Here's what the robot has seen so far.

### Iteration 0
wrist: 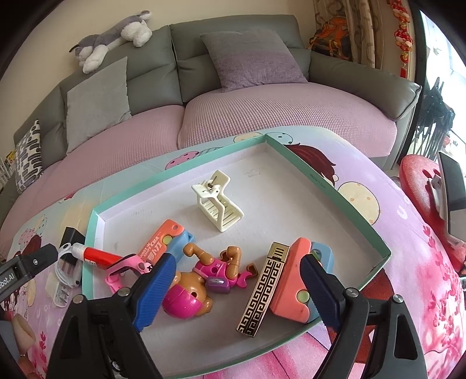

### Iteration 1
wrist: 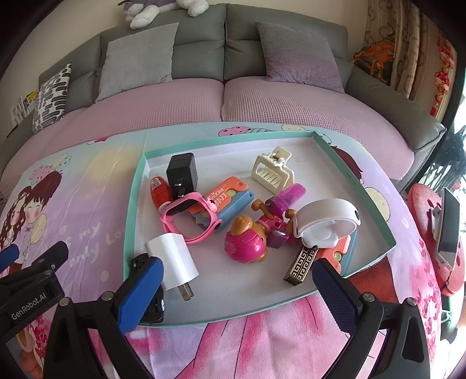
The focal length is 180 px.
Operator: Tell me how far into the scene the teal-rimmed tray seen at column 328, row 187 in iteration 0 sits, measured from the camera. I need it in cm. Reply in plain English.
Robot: Around 17.3 centimeters.
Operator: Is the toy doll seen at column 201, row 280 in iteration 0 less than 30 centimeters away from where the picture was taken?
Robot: yes
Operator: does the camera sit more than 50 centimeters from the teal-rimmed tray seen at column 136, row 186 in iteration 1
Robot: no
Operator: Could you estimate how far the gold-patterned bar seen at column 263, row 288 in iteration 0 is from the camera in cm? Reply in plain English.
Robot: I'd say 12.4 centimeters.
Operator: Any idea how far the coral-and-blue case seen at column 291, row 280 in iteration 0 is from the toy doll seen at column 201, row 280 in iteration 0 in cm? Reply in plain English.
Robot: Close to 7.0 centimeters.
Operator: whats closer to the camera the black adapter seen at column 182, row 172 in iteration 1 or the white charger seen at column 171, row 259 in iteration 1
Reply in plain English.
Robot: I'd say the white charger.
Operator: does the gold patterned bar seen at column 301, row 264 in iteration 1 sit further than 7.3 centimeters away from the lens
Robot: yes
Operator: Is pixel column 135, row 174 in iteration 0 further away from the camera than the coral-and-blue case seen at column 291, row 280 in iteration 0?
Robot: yes
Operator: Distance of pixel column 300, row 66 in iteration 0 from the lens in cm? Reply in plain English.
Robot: It's about 72.6 centimeters away.
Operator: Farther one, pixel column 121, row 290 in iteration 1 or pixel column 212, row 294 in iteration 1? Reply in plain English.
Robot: It's pixel column 212, row 294 in iteration 1.
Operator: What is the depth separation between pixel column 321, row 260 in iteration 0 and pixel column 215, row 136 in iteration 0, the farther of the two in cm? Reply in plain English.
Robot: 26.4 centimeters.
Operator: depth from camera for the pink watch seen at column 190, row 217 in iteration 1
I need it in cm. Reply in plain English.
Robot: Depth: 20.2 centimeters.
